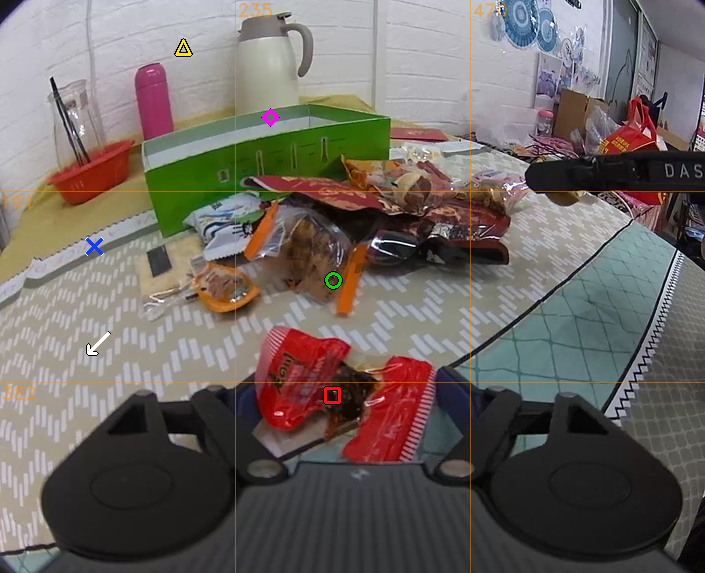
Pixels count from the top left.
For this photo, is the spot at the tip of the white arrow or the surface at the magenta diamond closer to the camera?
the spot at the tip of the white arrow
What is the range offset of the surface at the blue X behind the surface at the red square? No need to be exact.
0.14 m
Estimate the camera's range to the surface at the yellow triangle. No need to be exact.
0.45 m
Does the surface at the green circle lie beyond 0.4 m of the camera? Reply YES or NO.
NO
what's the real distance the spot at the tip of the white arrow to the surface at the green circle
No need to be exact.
0.18 m
